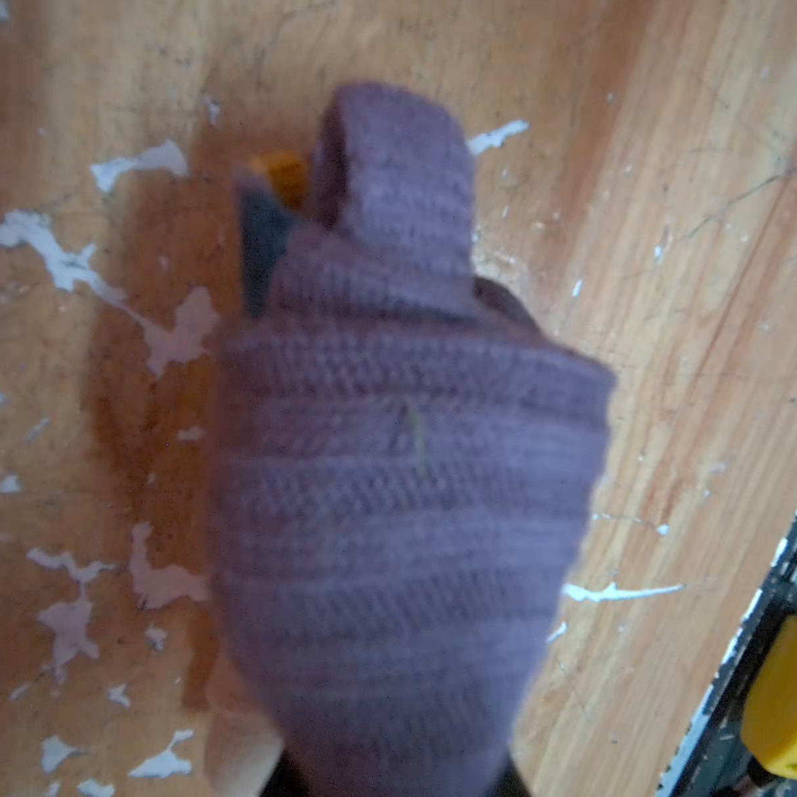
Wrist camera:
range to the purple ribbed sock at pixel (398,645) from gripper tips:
2.0 in
